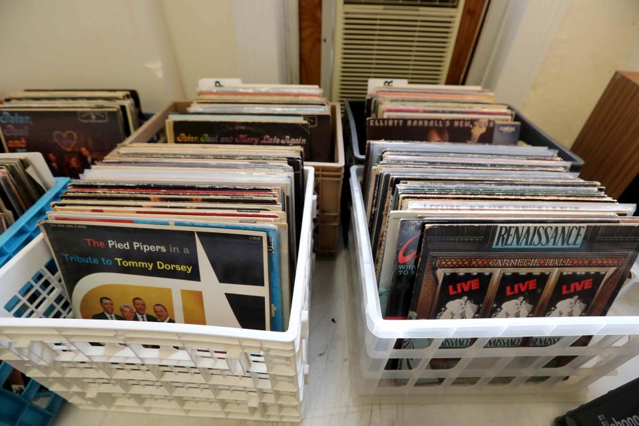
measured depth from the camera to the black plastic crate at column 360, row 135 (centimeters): 86.1
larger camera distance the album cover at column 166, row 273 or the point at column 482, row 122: point at column 482, row 122
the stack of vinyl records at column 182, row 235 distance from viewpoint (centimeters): 51.1
